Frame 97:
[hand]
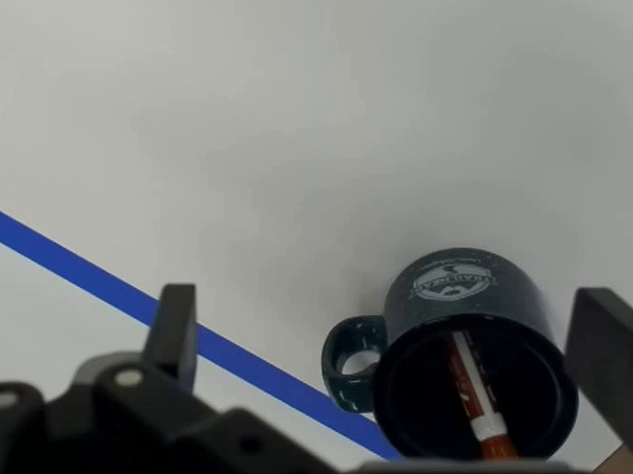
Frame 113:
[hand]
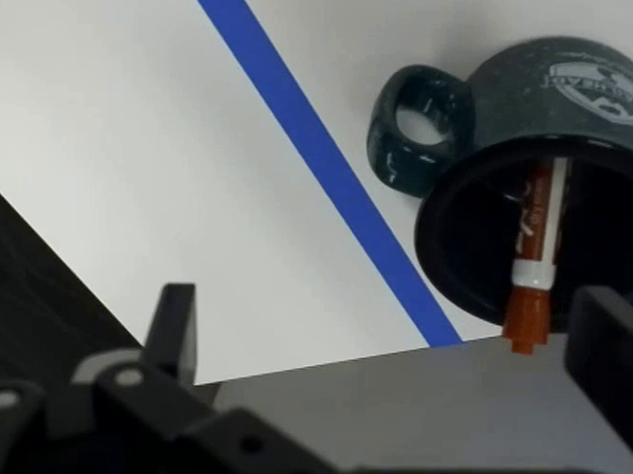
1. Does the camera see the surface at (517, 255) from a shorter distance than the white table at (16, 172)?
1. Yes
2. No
1
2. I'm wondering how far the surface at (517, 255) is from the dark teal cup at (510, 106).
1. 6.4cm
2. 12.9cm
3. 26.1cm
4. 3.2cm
1
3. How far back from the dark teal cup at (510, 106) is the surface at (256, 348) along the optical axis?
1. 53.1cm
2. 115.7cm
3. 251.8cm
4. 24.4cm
4
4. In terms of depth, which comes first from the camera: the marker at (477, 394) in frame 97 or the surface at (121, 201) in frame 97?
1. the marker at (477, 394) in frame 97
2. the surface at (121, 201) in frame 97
1
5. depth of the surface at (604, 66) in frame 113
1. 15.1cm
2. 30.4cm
2
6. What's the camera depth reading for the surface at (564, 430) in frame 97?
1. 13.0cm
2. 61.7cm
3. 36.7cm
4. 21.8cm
3
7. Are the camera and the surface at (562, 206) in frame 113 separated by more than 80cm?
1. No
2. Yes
1
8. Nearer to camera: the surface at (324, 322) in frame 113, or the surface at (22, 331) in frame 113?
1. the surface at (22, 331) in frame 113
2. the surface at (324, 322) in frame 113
2
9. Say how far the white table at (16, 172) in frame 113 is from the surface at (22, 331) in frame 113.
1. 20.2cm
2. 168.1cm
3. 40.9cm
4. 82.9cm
2
